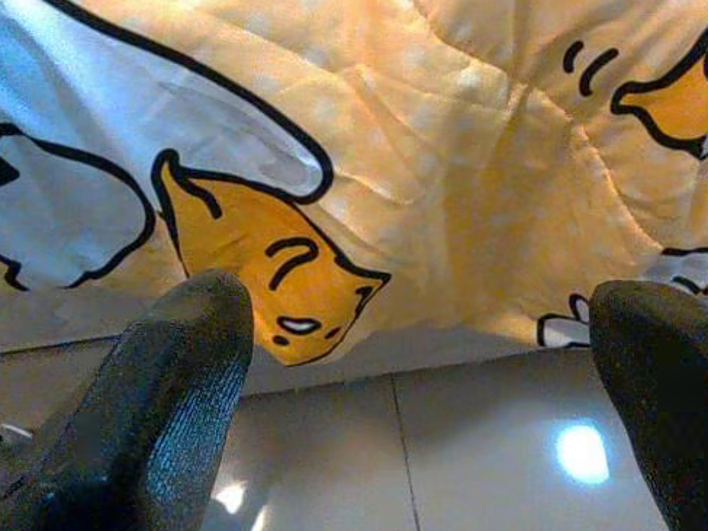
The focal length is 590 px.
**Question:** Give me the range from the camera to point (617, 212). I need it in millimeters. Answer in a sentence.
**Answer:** Point (617, 212) has a depth from the camera of 320 millimeters.

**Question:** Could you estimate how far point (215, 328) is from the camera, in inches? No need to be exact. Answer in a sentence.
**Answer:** Point (215, 328) has a depth from the camera of 3 inches.

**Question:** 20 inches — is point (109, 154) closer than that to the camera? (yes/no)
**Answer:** Yes.

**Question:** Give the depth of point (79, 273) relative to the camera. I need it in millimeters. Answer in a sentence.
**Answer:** Point (79, 273) has a depth from the camera of 347 millimeters.

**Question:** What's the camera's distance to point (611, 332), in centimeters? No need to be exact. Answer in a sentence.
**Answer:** From where the picture was taken, point (611, 332) is about 10 centimeters away.

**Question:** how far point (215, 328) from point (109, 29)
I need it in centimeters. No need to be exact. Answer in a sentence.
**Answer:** The 3D distance between point (215, 328) and point (109, 29) comes to 22 centimeters.

